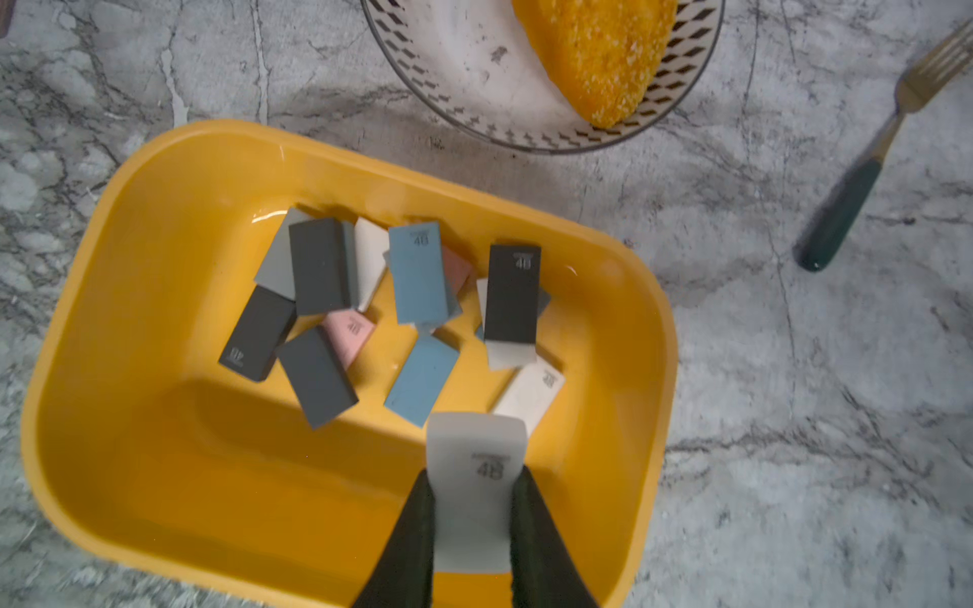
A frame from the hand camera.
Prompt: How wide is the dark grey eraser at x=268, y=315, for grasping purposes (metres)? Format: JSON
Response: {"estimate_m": 0.026}

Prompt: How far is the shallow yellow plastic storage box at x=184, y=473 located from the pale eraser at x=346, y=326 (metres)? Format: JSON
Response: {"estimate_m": 0.096}

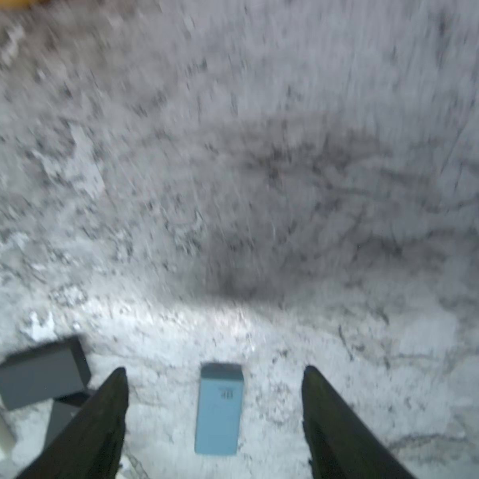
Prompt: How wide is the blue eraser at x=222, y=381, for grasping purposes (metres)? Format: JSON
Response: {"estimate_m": 0.025}

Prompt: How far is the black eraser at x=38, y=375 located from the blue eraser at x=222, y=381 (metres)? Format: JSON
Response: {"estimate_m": 0.100}

